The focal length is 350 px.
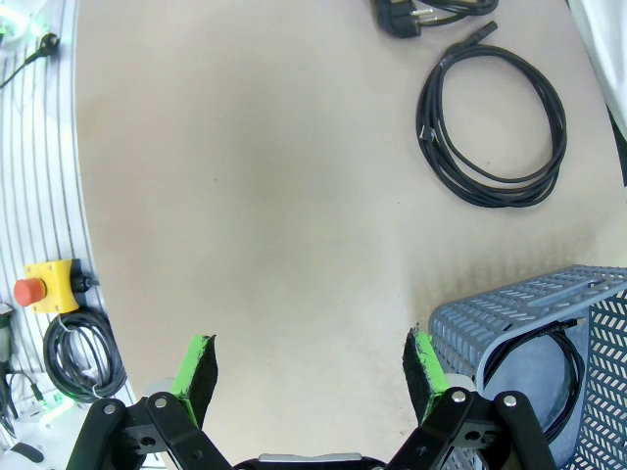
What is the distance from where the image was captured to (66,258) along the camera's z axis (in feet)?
1.477

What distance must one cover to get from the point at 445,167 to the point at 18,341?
0.704m

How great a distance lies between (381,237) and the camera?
1.011 ft

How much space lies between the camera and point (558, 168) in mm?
297

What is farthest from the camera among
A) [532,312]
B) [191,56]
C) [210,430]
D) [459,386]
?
[210,430]

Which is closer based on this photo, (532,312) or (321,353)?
(532,312)

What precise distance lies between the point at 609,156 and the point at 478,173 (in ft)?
0.655

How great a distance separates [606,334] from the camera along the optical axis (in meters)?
0.281

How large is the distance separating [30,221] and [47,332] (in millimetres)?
180

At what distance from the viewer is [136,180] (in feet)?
0.993

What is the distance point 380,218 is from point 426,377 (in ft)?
0.702

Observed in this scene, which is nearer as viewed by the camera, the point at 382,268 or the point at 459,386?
the point at 459,386

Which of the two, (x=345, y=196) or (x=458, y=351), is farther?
(x=345, y=196)

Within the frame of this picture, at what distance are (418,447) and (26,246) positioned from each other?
2.041 ft

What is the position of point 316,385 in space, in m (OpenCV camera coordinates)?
(0.004, 0.135, 0.316)

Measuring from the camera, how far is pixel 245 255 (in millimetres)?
308

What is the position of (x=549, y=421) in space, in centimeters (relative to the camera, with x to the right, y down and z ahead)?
(28.4, 21.6, 32.0)

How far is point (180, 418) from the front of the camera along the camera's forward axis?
0.084 meters

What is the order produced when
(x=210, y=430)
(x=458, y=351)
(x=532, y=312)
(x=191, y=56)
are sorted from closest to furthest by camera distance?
1. (x=532, y=312)
2. (x=458, y=351)
3. (x=191, y=56)
4. (x=210, y=430)

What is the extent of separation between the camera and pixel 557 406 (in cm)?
31.9

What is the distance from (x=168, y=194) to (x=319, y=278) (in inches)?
6.20

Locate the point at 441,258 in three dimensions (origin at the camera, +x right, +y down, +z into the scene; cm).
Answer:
(11.7, 1.5, 31.0)

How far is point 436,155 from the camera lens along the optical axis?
0.969ft
